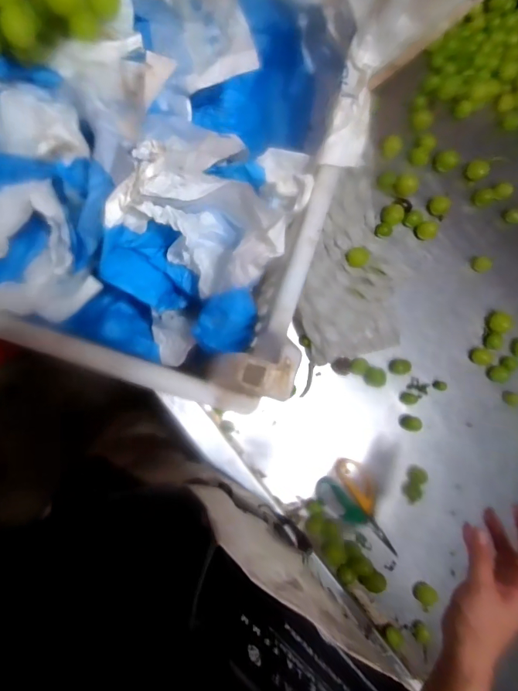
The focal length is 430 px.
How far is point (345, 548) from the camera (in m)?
0.552
